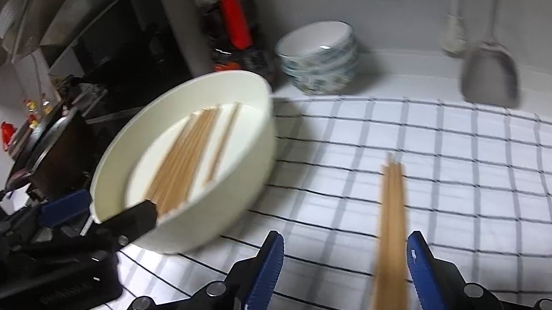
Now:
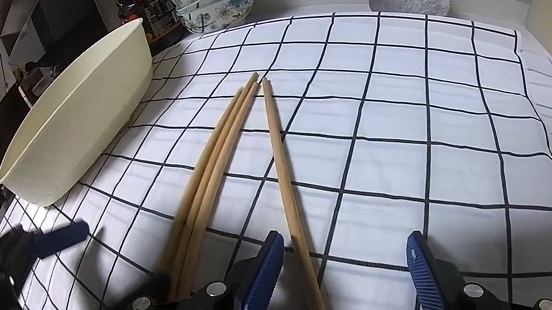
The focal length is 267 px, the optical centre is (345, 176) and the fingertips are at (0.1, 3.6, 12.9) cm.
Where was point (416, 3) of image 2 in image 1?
[496, 93]
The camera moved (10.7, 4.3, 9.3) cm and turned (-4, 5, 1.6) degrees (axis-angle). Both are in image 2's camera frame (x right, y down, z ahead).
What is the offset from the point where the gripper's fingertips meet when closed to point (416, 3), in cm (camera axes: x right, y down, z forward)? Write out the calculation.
Same point in image 1: (496, 93)
Lens distortion: too large to triangulate
Depth ≈ 24.0 cm
Right of the camera ≈ 7.8 cm
Down from the camera ≈ -19.0 cm
From the fingertips = (right, down, depth) − fingertips = (7.8, -19.0, 24.0) − (0.1, 3.6, 12.9) = (7.7, -22.6, 11.1) cm
Would the fingertips close on that exact spot? no
